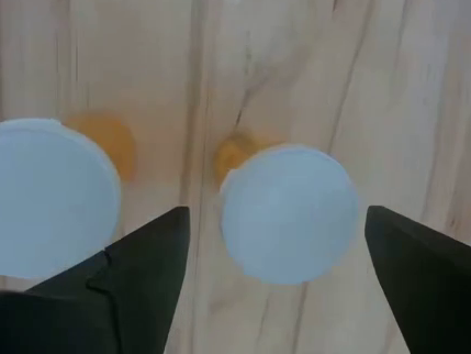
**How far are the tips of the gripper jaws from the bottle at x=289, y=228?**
0.004 meters

